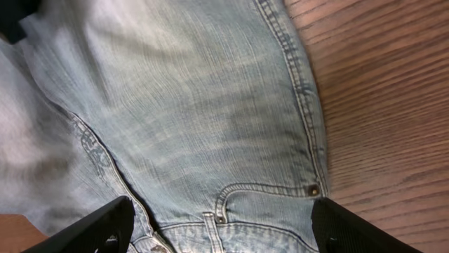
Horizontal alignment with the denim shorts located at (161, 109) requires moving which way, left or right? left
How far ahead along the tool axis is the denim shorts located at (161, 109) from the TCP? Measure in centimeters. 14.1 cm
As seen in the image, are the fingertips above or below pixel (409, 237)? above
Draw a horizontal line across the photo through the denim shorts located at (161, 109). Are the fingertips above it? no
